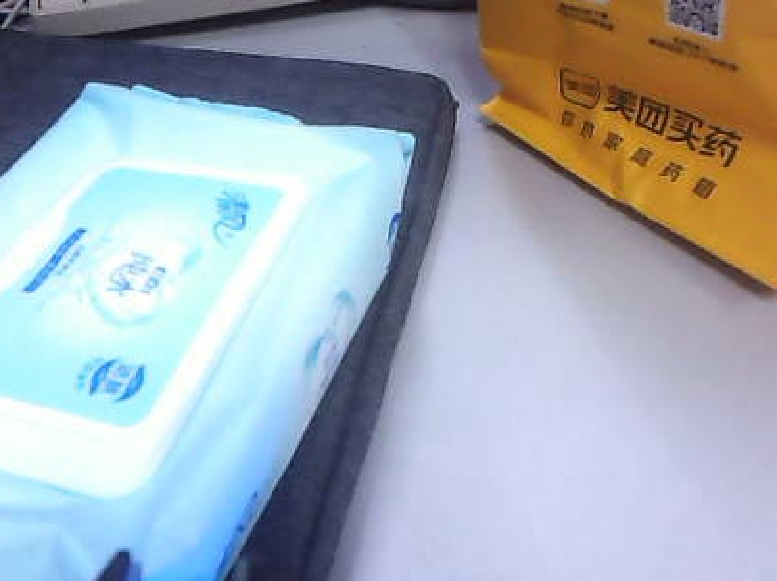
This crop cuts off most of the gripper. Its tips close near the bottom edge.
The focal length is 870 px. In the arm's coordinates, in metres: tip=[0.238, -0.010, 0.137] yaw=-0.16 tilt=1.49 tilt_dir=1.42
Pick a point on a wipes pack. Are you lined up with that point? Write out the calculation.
Wipes pack: at (56, 388)
Spot straight below the gripper: below the picture
Gap right in the picture ≈ -0.047 m
Gap up in the picture ≈ 0.085 m
Picture right, in the arm's axes = (cos(yaw), sin(yaw)) = (cos(-0.16), sin(-0.16)) = (0.987, -0.159)
Picture up, in the arm's axes = (-sin(yaw), cos(yaw)) = (0.159, 0.987)
Move = gap right × picture right + gap up × picture up = -0.047 × (0.987, -0.159) + 0.085 × (0.159, 0.987) = (-0.033, 0.091) m
Goal = tip + move = (0.238, -0.010) + (-0.033, 0.091) = (0.205, 0.081) m
Length of the move = √((-0.033)² + 0.091²) = 0.097 m
Lined up (within 0.02 m)? 0.097 ≥ 0.02, so no
